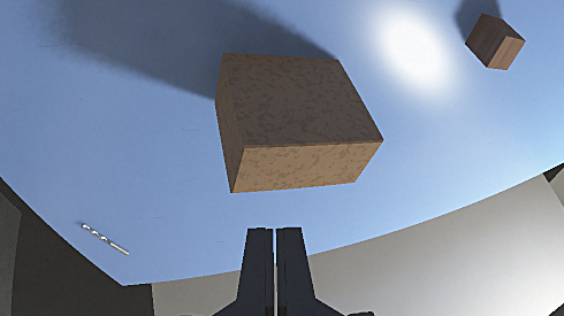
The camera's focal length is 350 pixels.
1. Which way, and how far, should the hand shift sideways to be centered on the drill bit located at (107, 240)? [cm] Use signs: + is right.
-15.3
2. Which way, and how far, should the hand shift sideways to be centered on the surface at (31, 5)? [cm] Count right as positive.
-10.8
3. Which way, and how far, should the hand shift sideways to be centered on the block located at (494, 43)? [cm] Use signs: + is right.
+13.7
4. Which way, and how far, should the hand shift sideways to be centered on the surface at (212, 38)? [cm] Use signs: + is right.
-2.9
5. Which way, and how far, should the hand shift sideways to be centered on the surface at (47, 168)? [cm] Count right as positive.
-15.3
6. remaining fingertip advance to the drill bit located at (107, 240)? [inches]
4.7
